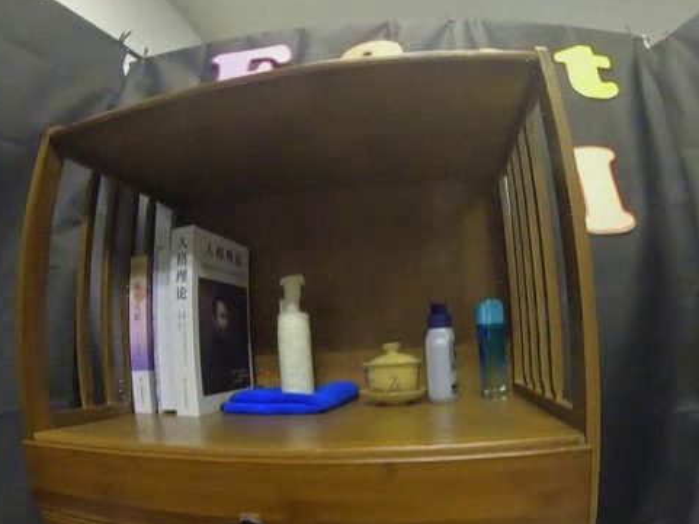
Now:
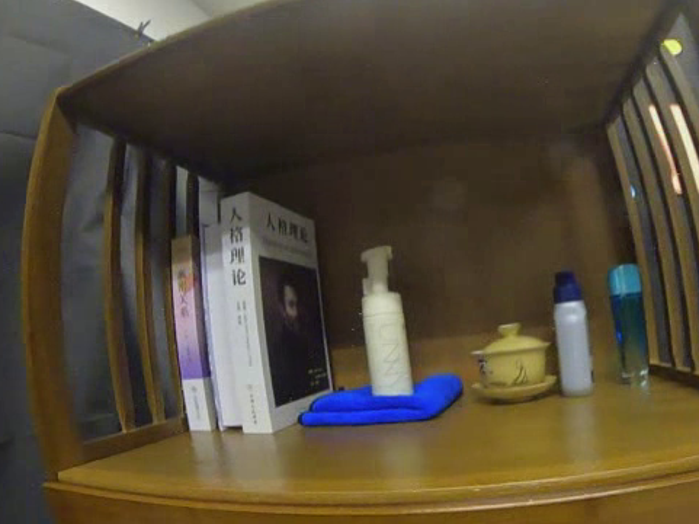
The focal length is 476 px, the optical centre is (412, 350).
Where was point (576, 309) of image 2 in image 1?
[444, 334]
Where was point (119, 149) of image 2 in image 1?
[95, 179]
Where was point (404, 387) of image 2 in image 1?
[306, 388]
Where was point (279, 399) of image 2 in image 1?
[207, 391]
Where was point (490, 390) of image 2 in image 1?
[372, 395]
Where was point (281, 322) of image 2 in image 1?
[213, 330]
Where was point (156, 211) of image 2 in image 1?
[120, 233]
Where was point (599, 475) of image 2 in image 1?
[401, 449]
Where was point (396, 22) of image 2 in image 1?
[316, 102]
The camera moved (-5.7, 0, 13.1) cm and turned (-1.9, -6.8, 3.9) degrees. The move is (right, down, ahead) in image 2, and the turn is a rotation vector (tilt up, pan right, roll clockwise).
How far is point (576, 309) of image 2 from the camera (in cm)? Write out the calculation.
In image 1: (444, 334)
Lens distortion: too large to triangulate
Depth ≈ 45.1 cm
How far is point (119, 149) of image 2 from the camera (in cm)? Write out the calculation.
In image 1: (95, 179)
Lens distortion: too large to triangulate
Depth ≈ 39.6 cm
